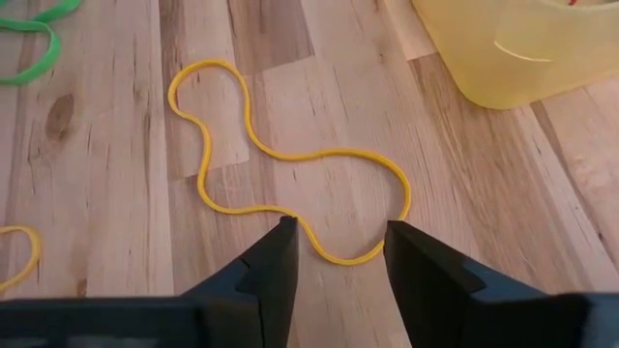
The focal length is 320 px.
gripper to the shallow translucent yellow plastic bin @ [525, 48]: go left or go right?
Right.
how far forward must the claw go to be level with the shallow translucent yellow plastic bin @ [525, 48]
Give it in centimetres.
Approximately 0.9 cm.
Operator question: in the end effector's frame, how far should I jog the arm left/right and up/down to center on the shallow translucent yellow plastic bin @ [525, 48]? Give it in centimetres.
5.4 cm right, 5.9 cm up.
